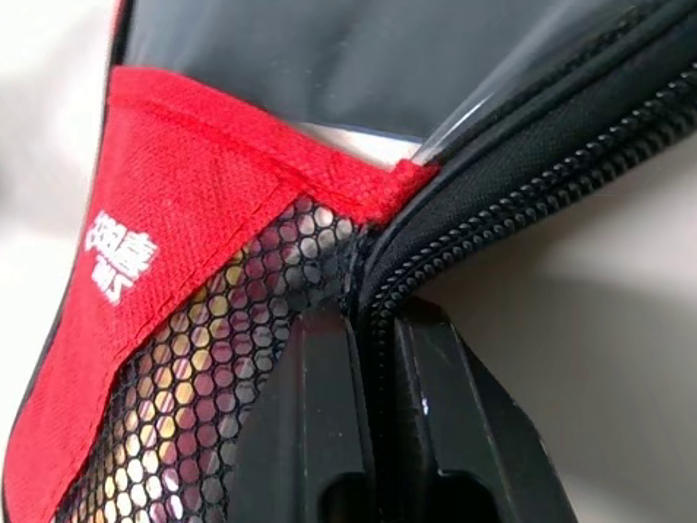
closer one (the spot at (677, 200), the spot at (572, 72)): spot at (572, 72)
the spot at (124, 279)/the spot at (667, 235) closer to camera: spot at (667, 235)
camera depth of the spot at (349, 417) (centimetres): 6.6
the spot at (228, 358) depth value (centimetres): 10.3
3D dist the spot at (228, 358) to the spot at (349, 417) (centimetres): 4.3
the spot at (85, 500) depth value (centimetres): 11.6
